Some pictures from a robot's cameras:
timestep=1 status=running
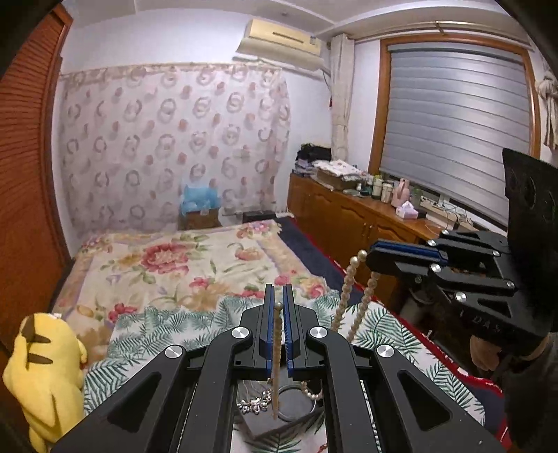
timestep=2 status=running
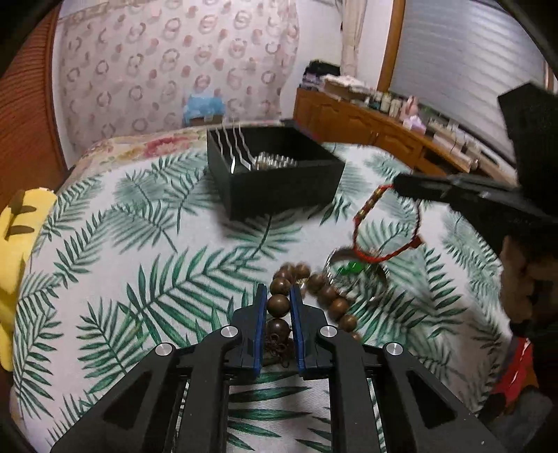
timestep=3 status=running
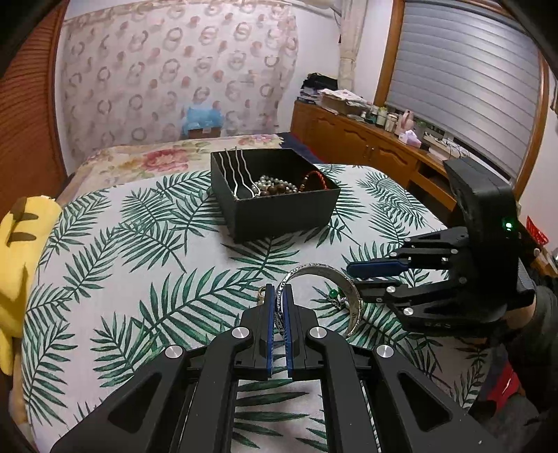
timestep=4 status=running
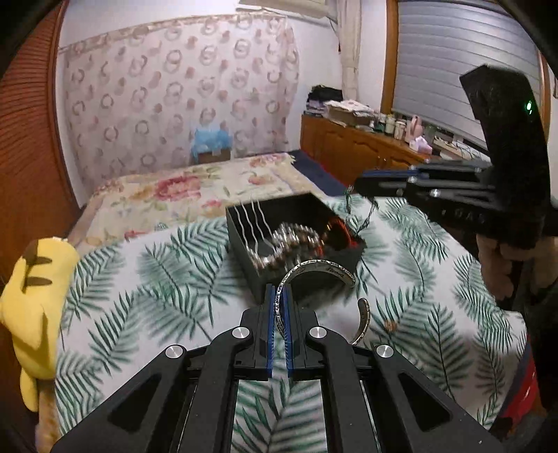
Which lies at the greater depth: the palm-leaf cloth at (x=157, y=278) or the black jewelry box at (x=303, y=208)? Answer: The black jewelry box
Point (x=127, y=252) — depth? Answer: About 0.27 meters
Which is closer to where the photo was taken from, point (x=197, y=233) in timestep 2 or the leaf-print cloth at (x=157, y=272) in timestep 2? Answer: The leaf-print cloth at (x=157, y=272) in timestep 2
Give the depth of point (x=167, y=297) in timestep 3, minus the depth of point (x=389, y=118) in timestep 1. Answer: -1.42 meters
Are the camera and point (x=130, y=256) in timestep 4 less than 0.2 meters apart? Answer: No
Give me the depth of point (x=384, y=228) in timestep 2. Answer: About 0.24 meters
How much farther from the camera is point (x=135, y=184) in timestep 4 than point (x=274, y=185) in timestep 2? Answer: 0.84 meters
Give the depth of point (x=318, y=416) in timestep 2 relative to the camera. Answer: About 0.10 meters
